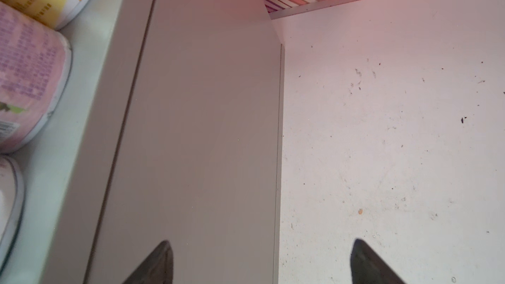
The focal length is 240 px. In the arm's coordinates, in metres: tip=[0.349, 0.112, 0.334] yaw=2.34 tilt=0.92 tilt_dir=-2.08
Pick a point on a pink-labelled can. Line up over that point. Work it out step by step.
Pink-labelled can: at (1, 59)
Spot straight below the gripper: (328, 231)
Offset right in the image ≈ -0.105 m
Offset up in the image ≈ 0.078 m
Image right, in the arm's axes = (cos(yaw), sin(yaw)) = (cos(2.34), sin(2.34)) = (-0.696, 0.718)
Image up, in the arm's axes = (-sin(yaw), cos(yaw)) = (-0.718, -0.696)
Move = offset right * image right + offset up * image up = -0.105 * (-0.696, 0.718) + 0.078 * (-0.718, -0.696) = (0.017, -0.130) m
New position = tip + move = (0.349, 0.112) + (0.017, -0.130) = (0.366, -0.018) m
Distance to move = sqrt(0.017^2 + (-0.130)^2) = 0.131 m
Lined up before the move (within 0.02 m)? 0.131 >= 0.02, so no
